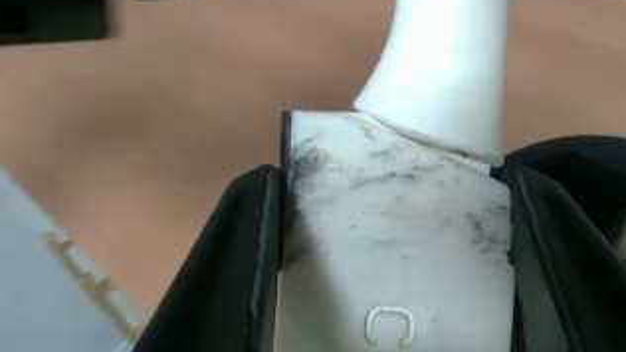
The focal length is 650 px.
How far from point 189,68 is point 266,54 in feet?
0.296

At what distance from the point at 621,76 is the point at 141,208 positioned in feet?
1.501

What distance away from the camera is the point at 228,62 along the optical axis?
2.425 ft

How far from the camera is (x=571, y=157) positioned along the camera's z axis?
0.917ft

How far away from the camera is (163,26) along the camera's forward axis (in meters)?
0.833

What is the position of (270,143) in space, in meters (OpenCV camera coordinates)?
(-0.039, -0.031, 0.618)

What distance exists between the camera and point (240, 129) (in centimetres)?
64.5

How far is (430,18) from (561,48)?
542 mm

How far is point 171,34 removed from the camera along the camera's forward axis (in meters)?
0.811

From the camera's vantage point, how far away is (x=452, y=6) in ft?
0.484

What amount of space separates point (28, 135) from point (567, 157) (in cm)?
61.1

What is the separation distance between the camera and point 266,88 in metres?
0.689

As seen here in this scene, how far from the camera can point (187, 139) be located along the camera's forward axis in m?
0.652

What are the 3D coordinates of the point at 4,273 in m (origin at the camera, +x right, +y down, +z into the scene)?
(-0.520, 0.167, 1.113)

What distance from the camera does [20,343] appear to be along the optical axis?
1202mm

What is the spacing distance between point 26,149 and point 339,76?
1.119 ft

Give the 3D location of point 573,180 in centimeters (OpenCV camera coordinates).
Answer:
(11.5, 0.2, 27.9)
